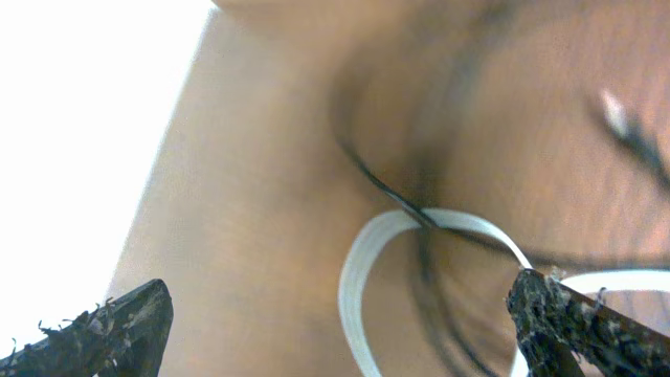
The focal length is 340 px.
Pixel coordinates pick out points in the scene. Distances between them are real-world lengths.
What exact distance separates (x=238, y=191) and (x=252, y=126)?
0.197 ft

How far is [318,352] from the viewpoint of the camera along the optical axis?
9.03 inches

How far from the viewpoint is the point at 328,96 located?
0.266 meters

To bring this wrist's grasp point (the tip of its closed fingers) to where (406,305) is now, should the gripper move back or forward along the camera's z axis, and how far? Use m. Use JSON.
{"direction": "forward", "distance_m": 0.108}

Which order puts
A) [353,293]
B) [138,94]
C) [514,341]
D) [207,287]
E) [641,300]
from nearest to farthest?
[641,300] < [514,341] < [353,293] < [207,287] < [138,94]

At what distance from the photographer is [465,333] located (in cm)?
18.3

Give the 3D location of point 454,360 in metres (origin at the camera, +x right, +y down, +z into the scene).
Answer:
(0.067, 0.094, 0.183)

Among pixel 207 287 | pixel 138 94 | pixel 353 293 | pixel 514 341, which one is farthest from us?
pixel 138 94

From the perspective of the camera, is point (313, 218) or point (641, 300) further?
point (313, 218)

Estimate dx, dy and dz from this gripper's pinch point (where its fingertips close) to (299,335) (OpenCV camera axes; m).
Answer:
(-0.022, 0.070, 0.146)

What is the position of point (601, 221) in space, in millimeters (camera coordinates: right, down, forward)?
(128, 16, 159)

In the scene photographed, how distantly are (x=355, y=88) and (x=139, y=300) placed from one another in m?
0.208

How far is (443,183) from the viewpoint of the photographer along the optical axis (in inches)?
8.01

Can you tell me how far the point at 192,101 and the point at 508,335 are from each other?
35.5cm

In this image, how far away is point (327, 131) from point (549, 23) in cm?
15.2

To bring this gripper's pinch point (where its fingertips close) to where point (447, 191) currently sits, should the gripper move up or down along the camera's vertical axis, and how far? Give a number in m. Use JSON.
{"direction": "up", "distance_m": 0.033}

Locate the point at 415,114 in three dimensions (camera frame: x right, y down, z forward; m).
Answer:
(0.054, -0.047, 0.222)

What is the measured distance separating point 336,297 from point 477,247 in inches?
3.85

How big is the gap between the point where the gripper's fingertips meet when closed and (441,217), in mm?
125

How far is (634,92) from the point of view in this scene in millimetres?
161

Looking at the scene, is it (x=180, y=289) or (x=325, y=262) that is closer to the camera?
(x=325, y=262)

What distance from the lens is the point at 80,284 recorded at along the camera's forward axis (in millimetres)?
431

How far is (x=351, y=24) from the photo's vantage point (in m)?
0.266

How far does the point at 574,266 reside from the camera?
16.2 cm

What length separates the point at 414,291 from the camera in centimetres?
20.2

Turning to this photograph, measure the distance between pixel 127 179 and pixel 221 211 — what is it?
189 millimetres

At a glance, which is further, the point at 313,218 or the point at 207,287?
the point at 207,287
